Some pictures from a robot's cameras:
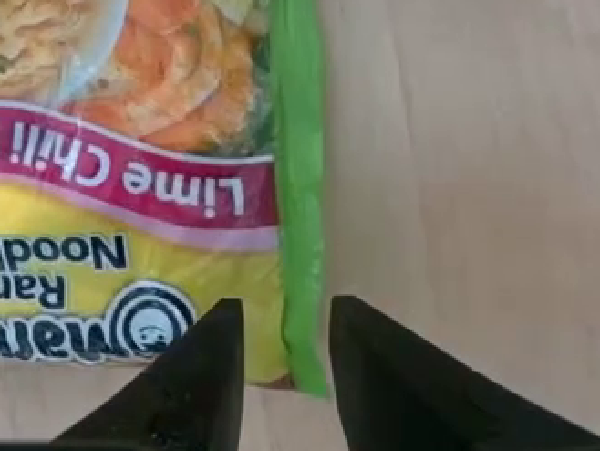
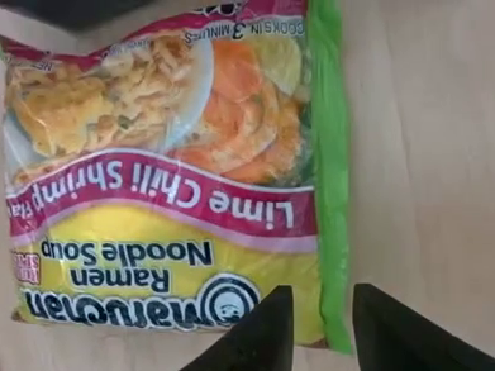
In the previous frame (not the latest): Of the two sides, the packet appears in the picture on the left.
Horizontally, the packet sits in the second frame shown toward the left.
